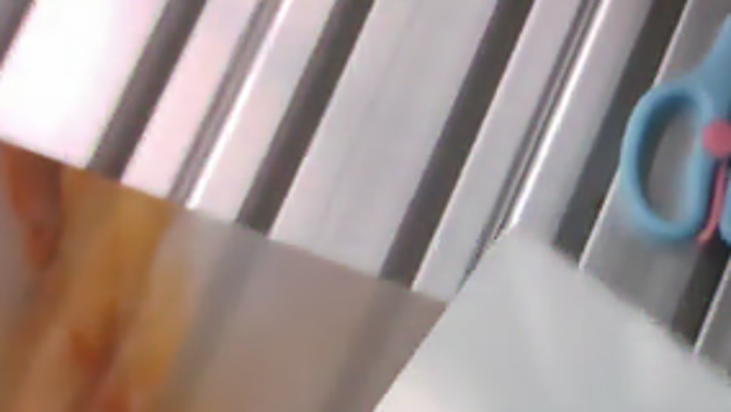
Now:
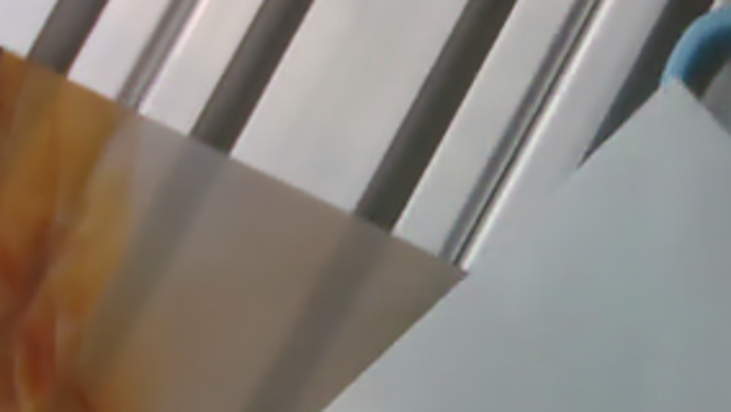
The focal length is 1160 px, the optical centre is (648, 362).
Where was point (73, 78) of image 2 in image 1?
[126, 182]
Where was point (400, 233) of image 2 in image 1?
[418, 288]
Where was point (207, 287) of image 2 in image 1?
[258, 349]
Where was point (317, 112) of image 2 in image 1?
[339, 195]
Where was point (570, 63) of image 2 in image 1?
[543, 137]
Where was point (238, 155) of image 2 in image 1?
[276, 236]
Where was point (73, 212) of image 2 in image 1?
[136, 297]
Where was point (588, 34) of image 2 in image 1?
[556, 114]
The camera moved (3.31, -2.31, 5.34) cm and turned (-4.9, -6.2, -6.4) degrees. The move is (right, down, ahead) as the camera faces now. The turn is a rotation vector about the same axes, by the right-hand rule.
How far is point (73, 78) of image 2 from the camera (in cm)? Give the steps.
Match in image 1: (126, 182)
Lens distortion: small
Without the rotation = (126, 182) rotated by (4.9, 6.2, 6.4) degrees = (290, 39)
Disparity in x = 290 - 73 = 217 px
Pixels from centre = 290 - 648 = -358 px
Depth = (focal length * move right - pixels from centre * move ahead) / disparity = (1160 * 3.31 - (-358) * 5.34) / 217 = (3839.6 - (-1911.72)) / 217 = 5751.32 / 217 = 26.5 cm
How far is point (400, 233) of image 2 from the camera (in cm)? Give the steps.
Match in image 1: (418, 288)
Lens distortion: small
Without the rotation = (418, 288) rotated by (4.9, 6.2, 6.4) degrees = (559, 171)
Disparity in x = 559 - 400 = 159 px
Pixels from centre = 559 - 648 = -89 px
Depth = (focal length * move right - pixels from centre * move ahead) / disparity = (1160 * 3.31 - (-89) * 5.34) / 159 = (3839.6 - (-475.26)) / 159 = 4314.86 / 159 = 27.1 cm
